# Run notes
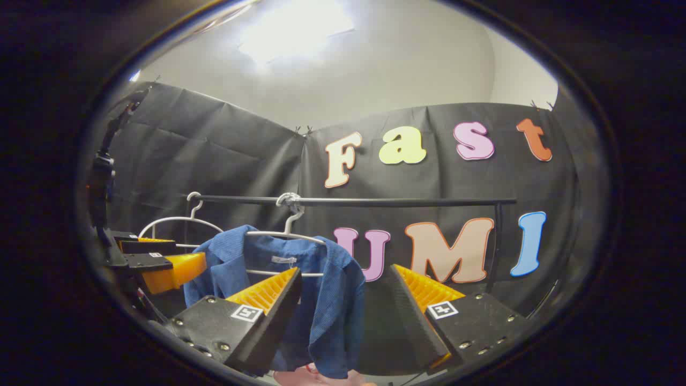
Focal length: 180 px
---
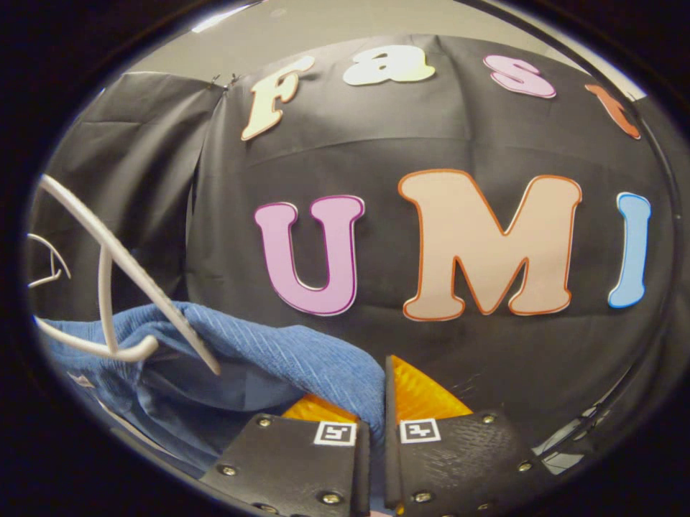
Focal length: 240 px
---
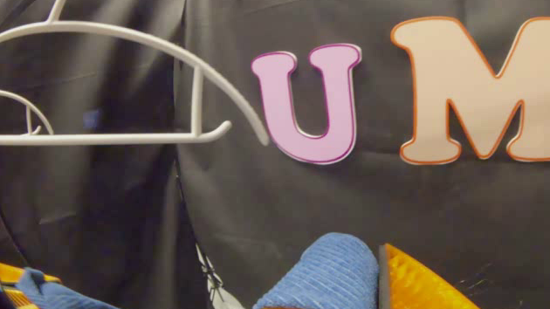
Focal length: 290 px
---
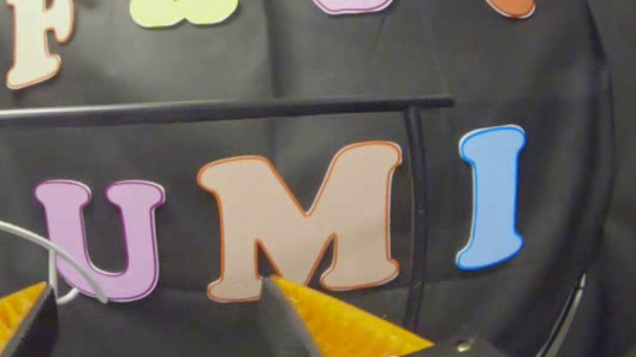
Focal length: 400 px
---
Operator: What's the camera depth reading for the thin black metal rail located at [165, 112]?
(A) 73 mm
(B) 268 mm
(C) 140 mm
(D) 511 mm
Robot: (B)
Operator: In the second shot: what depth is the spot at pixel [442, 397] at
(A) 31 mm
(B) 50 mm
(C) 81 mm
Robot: (C)
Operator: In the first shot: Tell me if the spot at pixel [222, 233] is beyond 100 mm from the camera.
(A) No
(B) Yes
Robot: (B)
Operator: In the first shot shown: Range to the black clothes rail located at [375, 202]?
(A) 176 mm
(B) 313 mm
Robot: (B)
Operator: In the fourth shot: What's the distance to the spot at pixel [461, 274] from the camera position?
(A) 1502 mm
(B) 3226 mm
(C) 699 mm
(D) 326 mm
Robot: (C)
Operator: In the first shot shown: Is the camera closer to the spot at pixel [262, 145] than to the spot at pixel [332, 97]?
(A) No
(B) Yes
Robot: (B)
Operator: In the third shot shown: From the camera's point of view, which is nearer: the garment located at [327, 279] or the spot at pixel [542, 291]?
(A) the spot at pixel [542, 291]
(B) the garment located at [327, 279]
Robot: (B)
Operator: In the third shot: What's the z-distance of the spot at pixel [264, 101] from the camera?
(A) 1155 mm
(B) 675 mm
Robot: (B)
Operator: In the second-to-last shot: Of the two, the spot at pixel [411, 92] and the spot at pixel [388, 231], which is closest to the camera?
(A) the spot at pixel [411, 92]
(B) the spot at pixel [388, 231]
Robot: (A)
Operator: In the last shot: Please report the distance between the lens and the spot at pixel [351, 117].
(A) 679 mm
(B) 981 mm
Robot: (A)
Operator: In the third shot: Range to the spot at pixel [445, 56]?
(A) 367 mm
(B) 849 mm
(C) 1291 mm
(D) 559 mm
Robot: (A)
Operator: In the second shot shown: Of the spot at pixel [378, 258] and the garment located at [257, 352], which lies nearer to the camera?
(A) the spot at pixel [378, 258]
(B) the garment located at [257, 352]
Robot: (B)
